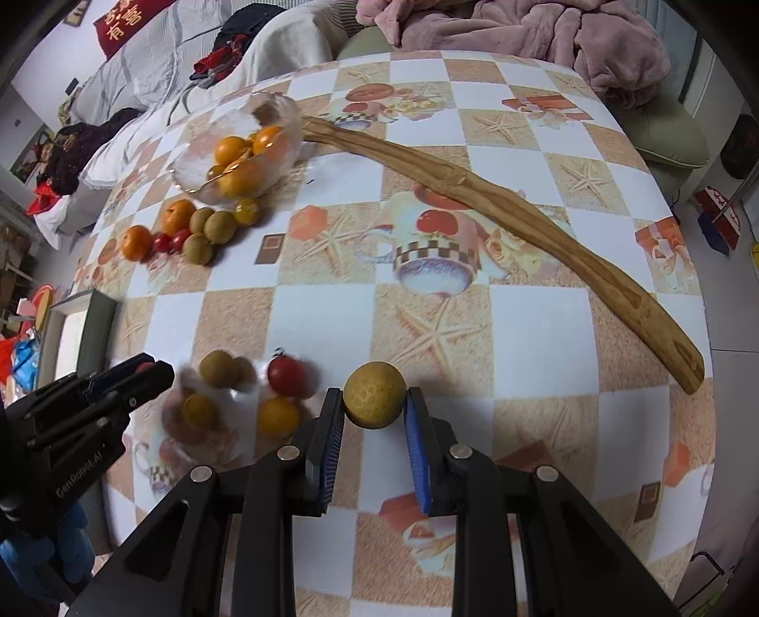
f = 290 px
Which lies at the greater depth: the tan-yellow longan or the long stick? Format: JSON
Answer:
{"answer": "long stick"}
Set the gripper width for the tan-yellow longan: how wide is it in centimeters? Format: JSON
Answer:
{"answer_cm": 2.5}
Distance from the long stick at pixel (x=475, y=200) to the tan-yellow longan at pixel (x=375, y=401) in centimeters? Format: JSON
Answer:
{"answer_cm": 13.9}
